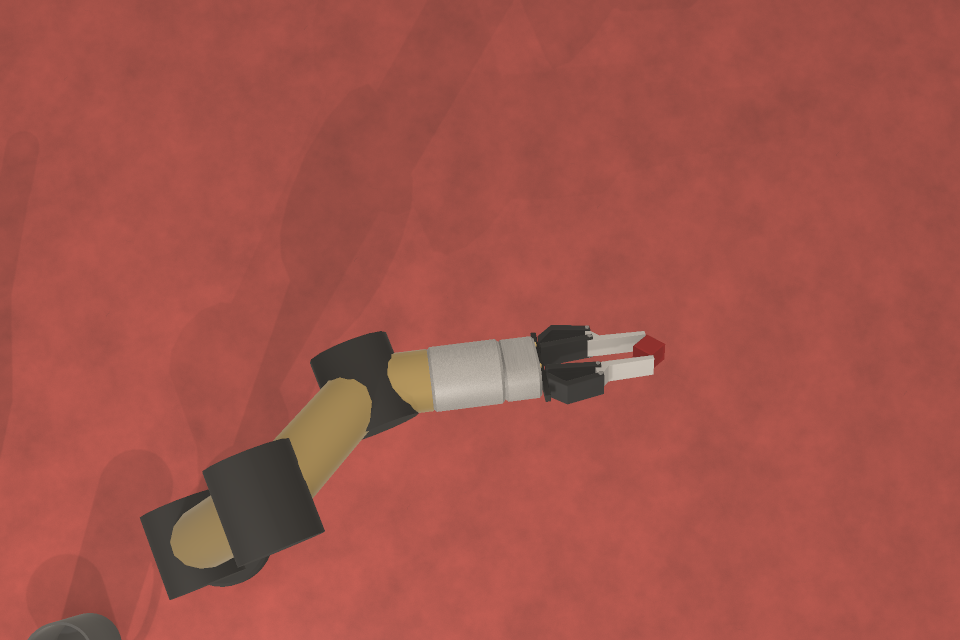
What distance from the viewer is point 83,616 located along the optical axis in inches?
54.79

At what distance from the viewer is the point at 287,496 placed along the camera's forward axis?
1.054 meters

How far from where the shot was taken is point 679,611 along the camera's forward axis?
1436mm

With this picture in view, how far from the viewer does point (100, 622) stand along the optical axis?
4.580 ft

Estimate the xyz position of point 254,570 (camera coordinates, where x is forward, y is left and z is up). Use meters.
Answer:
(1.408, 0.272, -0.303)

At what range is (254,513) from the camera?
104.3cm

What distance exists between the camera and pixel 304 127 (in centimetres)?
152.8

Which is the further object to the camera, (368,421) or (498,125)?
(498,125)

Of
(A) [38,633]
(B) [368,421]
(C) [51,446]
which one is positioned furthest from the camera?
(C) [51,446]

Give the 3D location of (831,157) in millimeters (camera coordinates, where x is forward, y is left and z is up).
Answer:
(1527, -461, 213)

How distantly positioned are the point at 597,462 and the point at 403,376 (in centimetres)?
36.9

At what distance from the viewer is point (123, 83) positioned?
153.6 centimetres

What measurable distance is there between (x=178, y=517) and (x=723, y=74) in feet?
2.923

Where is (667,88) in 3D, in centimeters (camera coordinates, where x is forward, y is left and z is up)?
(154.0, -24.8, 30.6)

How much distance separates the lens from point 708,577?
56.81 inches

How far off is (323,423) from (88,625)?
454mm

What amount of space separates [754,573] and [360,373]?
1.931 feet

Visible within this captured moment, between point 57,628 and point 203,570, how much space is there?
30.3 cm

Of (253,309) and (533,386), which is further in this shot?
(253,309)

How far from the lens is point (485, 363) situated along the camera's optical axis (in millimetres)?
1203

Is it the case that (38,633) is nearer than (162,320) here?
Yes

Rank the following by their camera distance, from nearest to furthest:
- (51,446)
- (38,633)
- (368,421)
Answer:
1. (368,421)
2. (38,633)
3. (51,446)

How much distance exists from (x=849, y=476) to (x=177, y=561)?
32.26 inches
